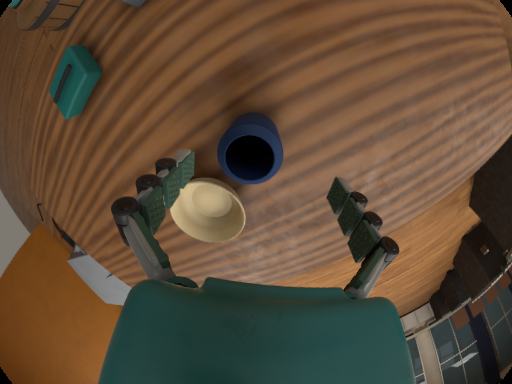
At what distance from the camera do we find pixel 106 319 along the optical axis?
2124 mm

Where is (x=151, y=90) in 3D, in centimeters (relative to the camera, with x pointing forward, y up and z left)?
(24.3, 16.7, 17.2)

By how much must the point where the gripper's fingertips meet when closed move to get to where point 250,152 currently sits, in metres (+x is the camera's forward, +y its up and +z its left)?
(0.151, 0.050, 0.016)

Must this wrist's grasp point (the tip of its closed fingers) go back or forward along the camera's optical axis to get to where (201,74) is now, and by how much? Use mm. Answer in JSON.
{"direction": "forward", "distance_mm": 85}

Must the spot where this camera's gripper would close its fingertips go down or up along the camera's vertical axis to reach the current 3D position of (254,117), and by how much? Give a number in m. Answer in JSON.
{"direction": "up", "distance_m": 0.081}

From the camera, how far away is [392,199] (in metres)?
0.35

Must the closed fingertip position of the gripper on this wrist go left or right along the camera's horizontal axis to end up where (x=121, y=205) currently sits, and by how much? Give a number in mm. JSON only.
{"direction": "left", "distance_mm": 71}

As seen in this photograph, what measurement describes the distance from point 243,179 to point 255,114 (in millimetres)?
96

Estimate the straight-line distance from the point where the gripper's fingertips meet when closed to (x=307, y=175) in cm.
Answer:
19.5

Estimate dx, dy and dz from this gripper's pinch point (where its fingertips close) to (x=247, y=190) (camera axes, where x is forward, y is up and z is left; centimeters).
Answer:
(19.7, -1.1, 2.3)

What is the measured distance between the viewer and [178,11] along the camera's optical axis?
0.559 feet

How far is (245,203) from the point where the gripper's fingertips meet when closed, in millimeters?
219

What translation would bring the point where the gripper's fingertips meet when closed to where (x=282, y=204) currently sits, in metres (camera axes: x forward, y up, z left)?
(0.212, -0.038, -0.044)

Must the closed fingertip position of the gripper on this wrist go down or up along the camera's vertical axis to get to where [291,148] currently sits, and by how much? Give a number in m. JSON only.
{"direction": "up", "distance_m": 0.057}

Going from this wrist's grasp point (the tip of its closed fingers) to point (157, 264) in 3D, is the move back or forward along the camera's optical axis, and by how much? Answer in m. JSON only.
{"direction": "back", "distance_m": 0.090}

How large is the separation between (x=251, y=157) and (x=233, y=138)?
0.352 ft

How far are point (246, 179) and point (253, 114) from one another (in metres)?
0.09

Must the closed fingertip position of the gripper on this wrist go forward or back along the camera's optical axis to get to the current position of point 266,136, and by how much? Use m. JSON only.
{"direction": "forward", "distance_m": 0.049}

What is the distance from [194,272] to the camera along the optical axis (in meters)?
0.52

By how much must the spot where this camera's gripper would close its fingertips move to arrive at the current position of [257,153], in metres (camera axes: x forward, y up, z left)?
(0.152, 0.049, 0.005)
